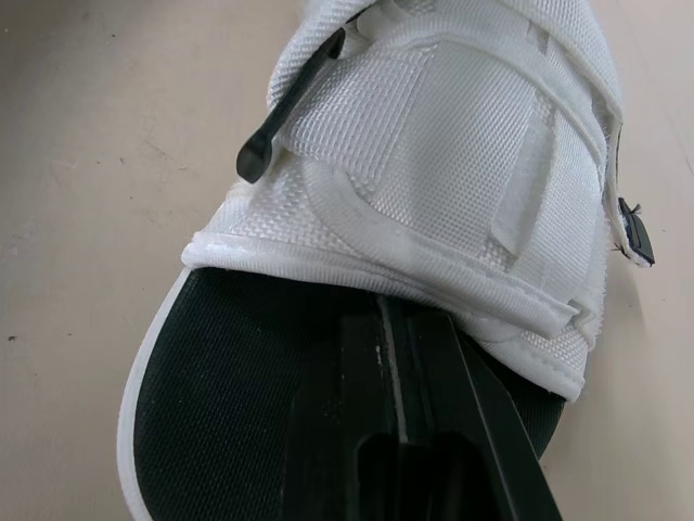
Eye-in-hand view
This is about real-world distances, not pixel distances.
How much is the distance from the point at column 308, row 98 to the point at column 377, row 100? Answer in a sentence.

The distance is about 1.3 centimeters.

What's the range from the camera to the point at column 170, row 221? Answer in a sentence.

It's roughly 12.1 centimeters from the lens.

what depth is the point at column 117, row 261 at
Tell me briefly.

11.1 centimeters.

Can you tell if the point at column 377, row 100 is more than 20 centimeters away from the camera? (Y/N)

N.

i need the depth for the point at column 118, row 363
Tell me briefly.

Close to 10.0 centimeters.

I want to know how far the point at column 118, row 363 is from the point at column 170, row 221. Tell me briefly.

Just about 4.2 centimeters.

